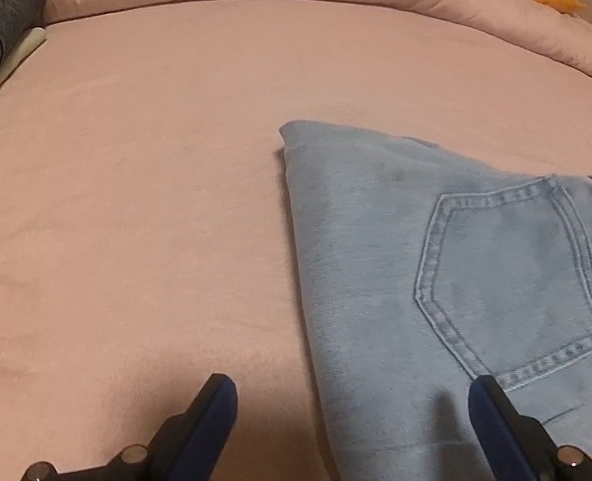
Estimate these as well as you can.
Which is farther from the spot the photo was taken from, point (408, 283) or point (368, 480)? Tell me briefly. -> Point (408, 283), it's more distant.
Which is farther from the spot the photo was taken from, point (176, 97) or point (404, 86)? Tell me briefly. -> Point (404, 86), it's more distant.
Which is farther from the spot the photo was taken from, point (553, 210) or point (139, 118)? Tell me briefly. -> Point (139, 118), it's more distant.
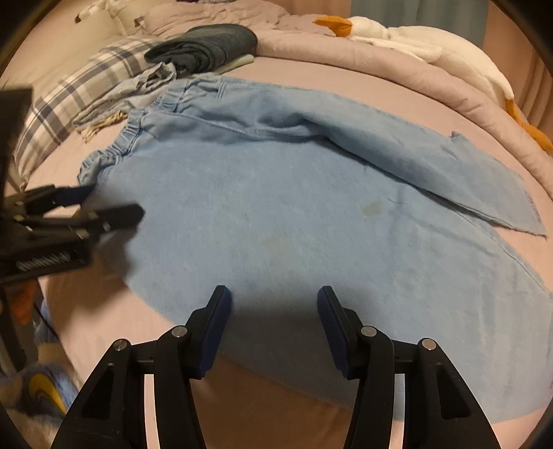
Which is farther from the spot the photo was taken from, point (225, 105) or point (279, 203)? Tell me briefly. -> Point (225, 105), it's more distant.
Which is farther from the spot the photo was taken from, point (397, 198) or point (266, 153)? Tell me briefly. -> Point (266, 153), it's more distant.
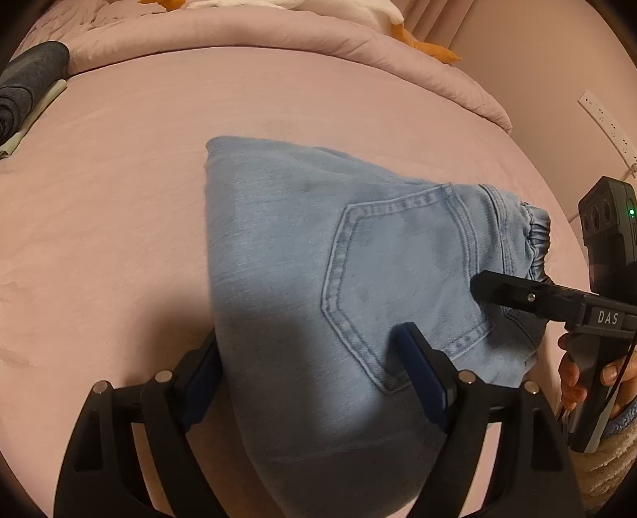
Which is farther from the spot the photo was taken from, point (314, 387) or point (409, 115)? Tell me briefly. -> Point (409, 115), it's more distant.
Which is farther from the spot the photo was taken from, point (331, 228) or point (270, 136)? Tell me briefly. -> Point (270, 136), it's more distant.
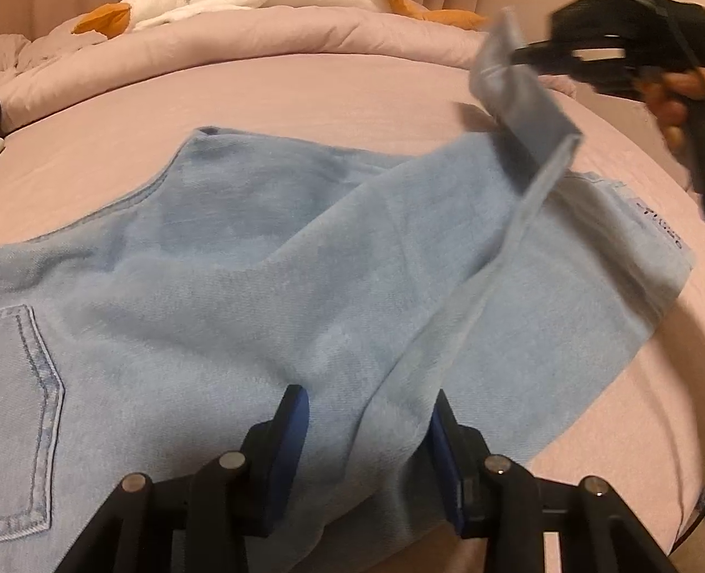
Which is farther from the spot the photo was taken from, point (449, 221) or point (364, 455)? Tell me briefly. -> Point (449, 221), it's more distant.
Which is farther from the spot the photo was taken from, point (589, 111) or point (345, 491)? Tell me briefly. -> Point (589, 111), it's more distant.
